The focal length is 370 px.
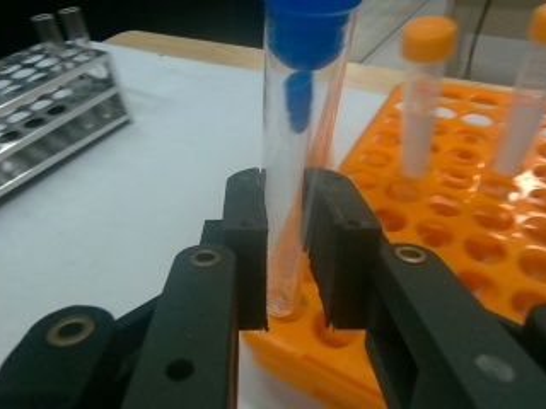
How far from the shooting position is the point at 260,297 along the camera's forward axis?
0.08 m

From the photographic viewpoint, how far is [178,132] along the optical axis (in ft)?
1.18

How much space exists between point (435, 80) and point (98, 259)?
9.05 inches

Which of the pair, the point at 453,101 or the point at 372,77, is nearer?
the point at 453,101

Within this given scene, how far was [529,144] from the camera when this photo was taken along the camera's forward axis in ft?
0.64

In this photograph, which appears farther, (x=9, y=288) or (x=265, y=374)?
(x=9, y=288)

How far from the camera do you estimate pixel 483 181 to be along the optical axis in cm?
20.6

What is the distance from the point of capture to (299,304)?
0.16 metres

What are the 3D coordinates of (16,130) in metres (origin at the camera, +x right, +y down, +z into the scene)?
(-0.213, -0.062, 0.297)

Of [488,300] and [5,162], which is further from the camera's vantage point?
[5,162]

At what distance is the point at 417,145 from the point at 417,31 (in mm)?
59

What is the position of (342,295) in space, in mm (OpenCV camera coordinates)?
(15, 20, 82)

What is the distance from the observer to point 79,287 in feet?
0.77

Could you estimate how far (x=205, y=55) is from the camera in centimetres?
54.3

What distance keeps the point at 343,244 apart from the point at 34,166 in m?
0.32

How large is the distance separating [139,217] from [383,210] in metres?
0.18

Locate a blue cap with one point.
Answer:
(296, 128)

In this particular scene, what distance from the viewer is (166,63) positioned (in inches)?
18.95
